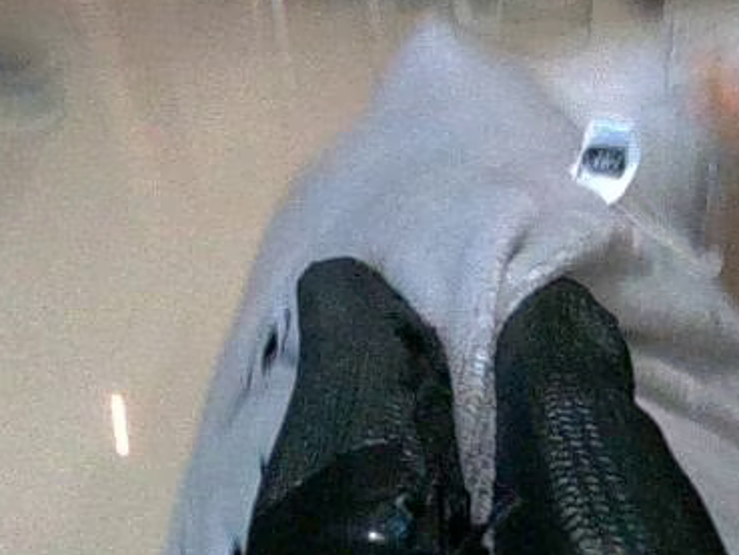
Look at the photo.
point column 529, row 249 depth (from camera) ... 0.095 meters
direct distance point column 699, row 399–point column 699, row 529 ... 0.068 meters
nearer item, point column 699, row 399 vs point column 505, row 485 ... Point column 505, row 485
